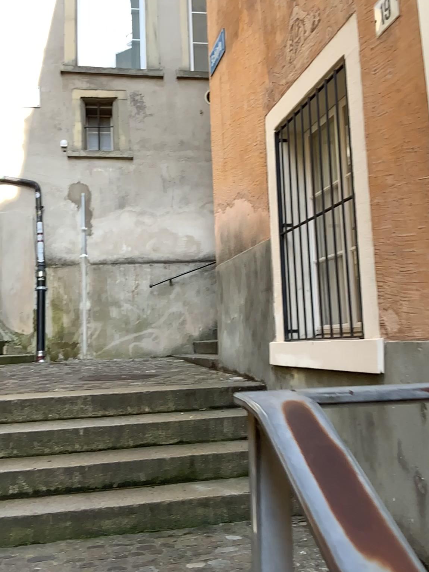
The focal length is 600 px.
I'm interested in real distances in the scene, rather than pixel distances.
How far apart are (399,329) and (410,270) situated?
26cm

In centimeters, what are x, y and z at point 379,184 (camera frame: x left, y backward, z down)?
(-74, -268, -46)

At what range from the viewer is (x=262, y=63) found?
411 centimetres

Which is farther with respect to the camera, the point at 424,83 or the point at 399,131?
the point at 399,131

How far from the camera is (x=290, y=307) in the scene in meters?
3.90

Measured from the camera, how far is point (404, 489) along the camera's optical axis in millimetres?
2527

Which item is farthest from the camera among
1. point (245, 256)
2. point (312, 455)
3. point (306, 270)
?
point (245, 256)

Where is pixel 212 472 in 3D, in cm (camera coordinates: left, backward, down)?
(1, -345, 106)

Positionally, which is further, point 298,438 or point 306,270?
point 306,270

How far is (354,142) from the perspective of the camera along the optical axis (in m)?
2.93

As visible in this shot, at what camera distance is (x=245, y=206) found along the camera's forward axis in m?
4.70

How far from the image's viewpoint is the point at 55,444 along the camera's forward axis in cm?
359

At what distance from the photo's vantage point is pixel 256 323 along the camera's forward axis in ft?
14.1

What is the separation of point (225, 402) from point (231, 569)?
1700 millimetres

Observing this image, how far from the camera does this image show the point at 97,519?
3.04 m

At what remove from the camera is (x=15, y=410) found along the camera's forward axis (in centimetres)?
386

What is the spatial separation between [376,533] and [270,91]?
3.88 m

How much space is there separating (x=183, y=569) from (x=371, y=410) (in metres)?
1.10

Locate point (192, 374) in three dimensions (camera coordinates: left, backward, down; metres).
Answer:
(0.16, -4.39, 0.64)

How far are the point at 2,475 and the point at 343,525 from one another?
3.22 metres

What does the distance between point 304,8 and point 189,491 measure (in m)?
2.81

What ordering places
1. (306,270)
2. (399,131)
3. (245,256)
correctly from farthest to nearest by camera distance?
1. (245,256)
2. (306,270)
3. (399,131)
